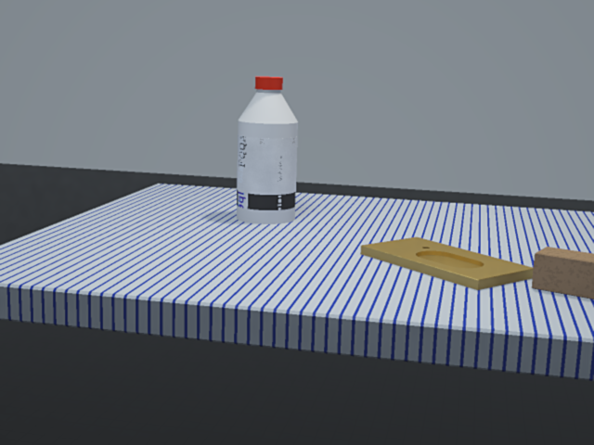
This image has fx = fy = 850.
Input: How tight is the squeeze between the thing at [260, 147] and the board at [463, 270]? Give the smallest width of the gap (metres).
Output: 0.15
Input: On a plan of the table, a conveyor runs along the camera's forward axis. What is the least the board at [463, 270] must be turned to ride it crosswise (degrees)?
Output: 53
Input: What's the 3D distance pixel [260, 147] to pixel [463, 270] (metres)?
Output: 0.29
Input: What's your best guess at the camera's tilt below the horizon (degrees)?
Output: 11
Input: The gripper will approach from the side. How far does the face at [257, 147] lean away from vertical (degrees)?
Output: 0
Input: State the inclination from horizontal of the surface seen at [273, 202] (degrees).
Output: 90
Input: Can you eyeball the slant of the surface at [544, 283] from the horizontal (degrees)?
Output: 90
